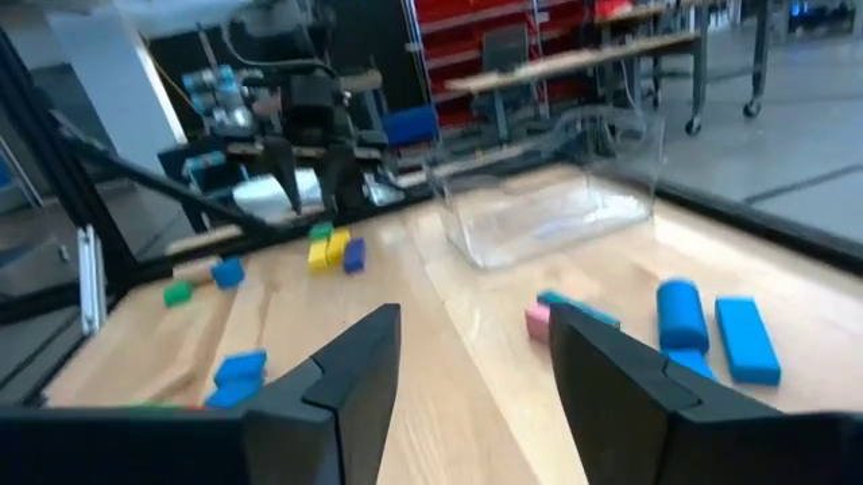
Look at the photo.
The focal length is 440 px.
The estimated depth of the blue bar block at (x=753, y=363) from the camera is 26.8 cm.
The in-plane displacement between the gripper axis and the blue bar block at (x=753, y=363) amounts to 18.6 cm right and 10.8 cm down.
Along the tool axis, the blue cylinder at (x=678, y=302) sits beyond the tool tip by 18.5 cm.
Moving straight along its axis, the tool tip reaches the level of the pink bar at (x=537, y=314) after 20.9 cm.
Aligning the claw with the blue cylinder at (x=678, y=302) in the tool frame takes 16.5 cm right and 9.5 cm down.
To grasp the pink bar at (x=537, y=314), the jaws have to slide right.
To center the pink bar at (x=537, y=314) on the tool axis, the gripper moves 6.9 cm right and 11.8 cm down.
